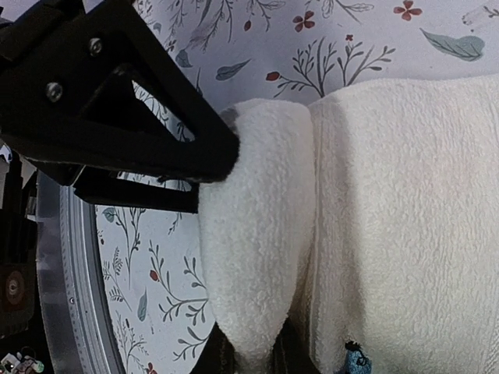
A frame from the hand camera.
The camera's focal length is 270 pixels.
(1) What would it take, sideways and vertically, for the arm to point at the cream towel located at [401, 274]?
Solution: Right by 51mm, then up by 25mm
